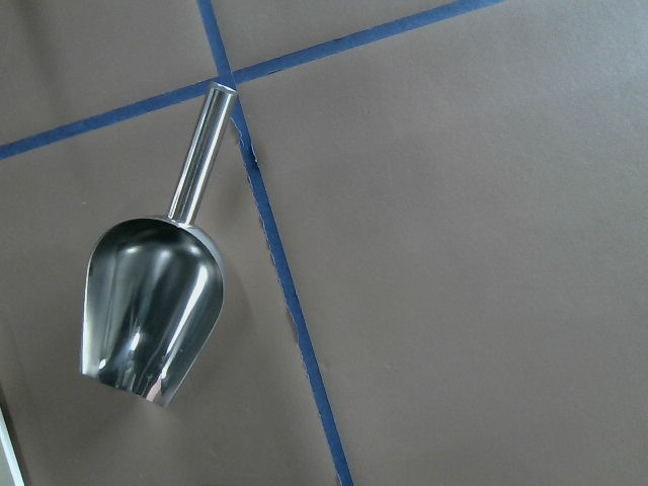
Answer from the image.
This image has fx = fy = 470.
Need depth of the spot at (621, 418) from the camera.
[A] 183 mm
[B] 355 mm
[B] 355 mm
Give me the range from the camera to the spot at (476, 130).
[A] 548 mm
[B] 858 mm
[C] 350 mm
[C] 350 mm
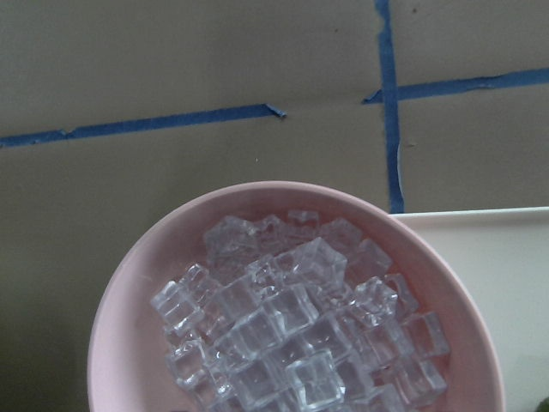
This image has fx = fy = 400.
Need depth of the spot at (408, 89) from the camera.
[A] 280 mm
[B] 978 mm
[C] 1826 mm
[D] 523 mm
[A] 280 mm
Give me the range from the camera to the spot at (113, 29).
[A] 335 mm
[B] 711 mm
[A] 335 mm
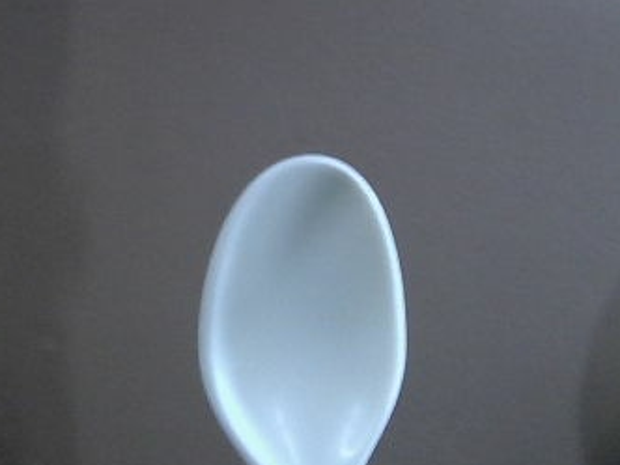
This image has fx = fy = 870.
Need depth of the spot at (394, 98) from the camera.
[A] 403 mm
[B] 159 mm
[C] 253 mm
[C] 253 mm
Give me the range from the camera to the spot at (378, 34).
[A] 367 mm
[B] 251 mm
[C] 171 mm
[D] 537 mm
[B] 251 mm
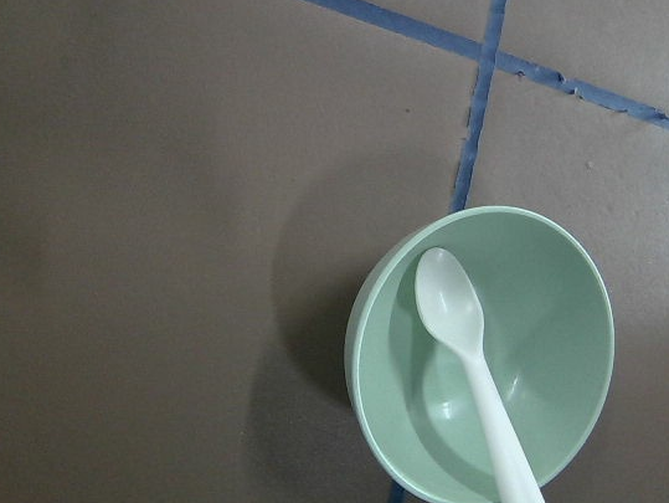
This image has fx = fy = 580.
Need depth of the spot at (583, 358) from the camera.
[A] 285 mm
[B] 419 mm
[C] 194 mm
[A] 285 mm
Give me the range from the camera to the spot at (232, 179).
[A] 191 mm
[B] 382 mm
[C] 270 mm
[C] 270 mm
